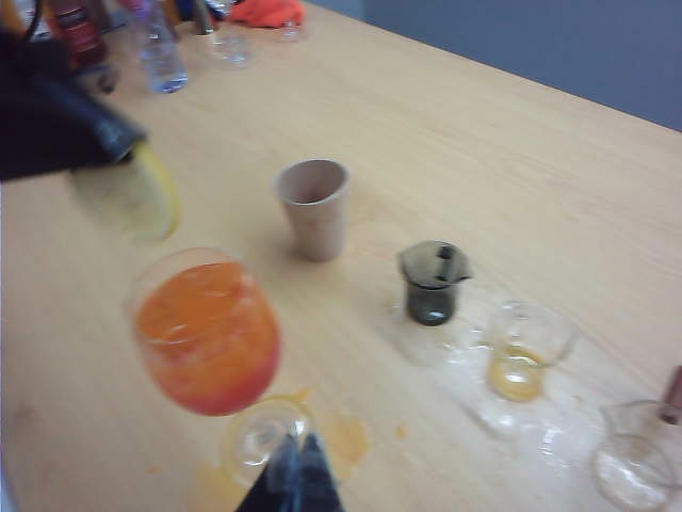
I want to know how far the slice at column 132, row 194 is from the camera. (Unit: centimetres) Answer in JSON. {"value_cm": 24.2}
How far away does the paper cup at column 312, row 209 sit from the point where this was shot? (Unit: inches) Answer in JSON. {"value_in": 18.4}
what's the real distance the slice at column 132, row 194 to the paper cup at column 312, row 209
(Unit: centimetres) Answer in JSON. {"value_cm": 23.8}
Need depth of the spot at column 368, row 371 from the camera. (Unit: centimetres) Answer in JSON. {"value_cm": 43.6}
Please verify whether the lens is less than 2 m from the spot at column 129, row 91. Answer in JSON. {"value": true}
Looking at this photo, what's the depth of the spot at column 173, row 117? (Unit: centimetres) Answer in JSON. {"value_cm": 78.4}
